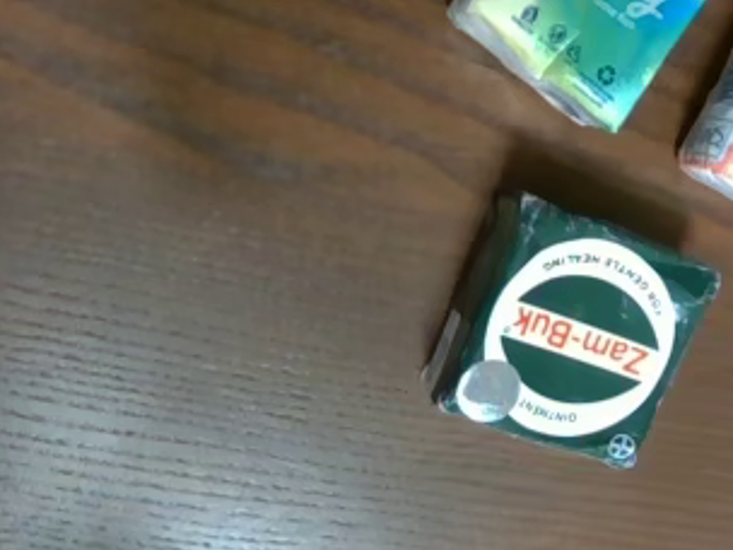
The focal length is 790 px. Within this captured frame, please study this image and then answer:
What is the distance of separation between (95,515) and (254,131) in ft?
0.375

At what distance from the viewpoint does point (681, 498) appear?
24.9 centimetres

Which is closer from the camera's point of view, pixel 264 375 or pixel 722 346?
pixel 264 375

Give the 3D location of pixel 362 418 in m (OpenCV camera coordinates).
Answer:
(-0.001, 0.042, 0.227)

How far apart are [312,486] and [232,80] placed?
115mm

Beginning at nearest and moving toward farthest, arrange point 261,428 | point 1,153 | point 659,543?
point 1,153 < point 261,428 < point 659,543

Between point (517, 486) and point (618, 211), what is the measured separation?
0.090 metres

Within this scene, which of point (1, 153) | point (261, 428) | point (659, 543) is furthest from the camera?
point (659, 543)

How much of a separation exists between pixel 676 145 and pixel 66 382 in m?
0.184

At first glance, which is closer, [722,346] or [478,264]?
[478,264]

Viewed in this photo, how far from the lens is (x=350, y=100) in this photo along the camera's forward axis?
0.694 ft

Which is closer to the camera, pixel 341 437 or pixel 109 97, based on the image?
pixel 109 97

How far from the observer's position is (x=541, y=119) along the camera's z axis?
0.722ft

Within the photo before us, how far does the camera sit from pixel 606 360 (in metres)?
0.206

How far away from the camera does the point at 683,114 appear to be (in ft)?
0.743

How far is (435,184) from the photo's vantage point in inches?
8.62

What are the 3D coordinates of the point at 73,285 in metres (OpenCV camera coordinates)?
(-0.075, 0.003, 0.209)

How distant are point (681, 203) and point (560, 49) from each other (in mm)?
73

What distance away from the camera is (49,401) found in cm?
21.3

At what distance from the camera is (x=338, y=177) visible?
0.704 ft

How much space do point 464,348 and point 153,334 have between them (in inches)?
3.28

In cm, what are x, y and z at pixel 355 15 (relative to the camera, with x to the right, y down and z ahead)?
(-0.2, -6.7, 20.8)

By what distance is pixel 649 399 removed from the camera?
8.29 inches
